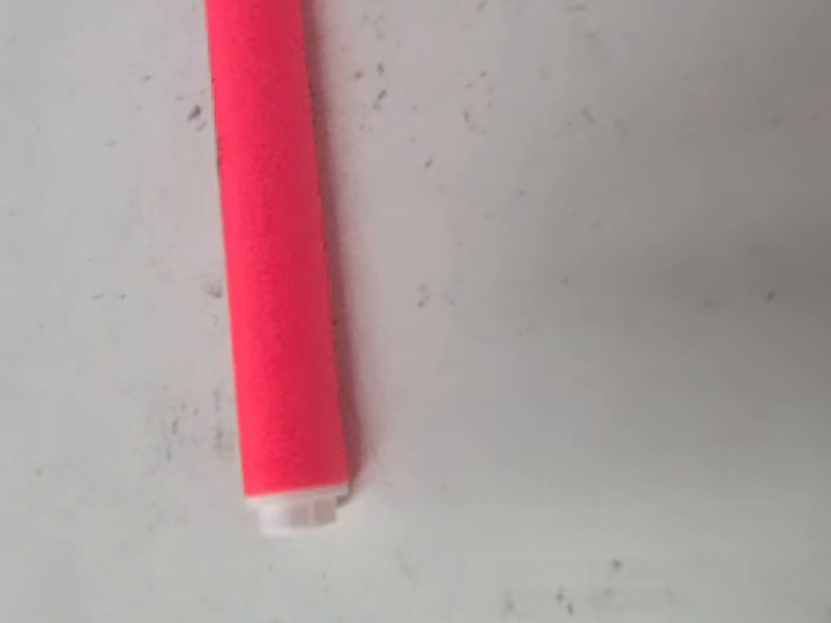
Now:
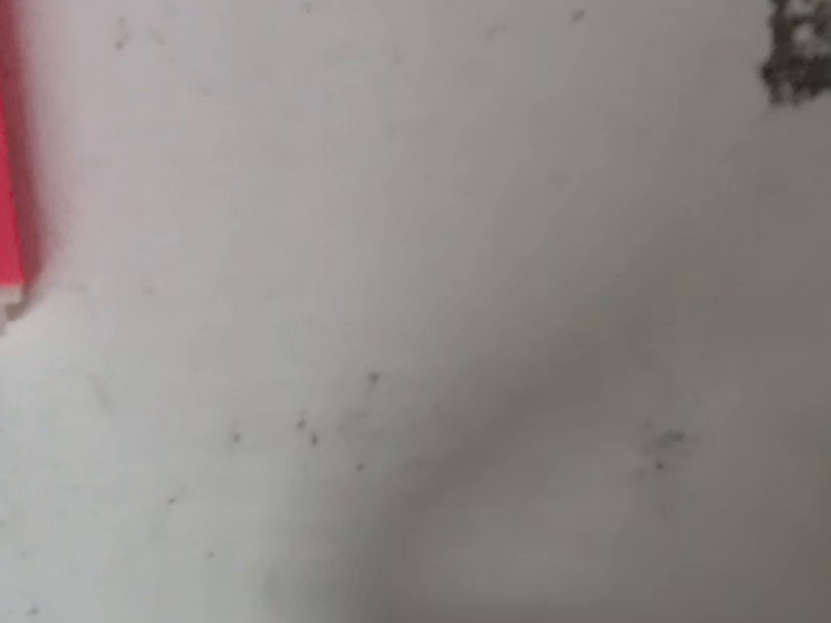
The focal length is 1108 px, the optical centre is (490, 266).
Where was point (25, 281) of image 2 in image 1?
[351, 479]
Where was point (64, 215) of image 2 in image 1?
[379, 430]
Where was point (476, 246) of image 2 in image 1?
[695, 466]
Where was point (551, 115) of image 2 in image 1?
[751, 369]
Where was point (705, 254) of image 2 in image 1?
out of view
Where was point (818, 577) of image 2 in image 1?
out of view
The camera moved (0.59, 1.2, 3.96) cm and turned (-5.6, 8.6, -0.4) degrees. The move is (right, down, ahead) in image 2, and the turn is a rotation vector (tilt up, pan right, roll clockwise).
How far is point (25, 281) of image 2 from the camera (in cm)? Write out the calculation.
In image 1: (351, 479)
Lens distortion: small, but non-square pixels can throw off triangulation
Depth by eye ~ 12.6 cm
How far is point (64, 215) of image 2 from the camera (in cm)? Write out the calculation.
In image 1: (379, 430)
Lens distortion: small, but non-square pixels can throw off triangulation
Depth by eye ~ 12.4 cm
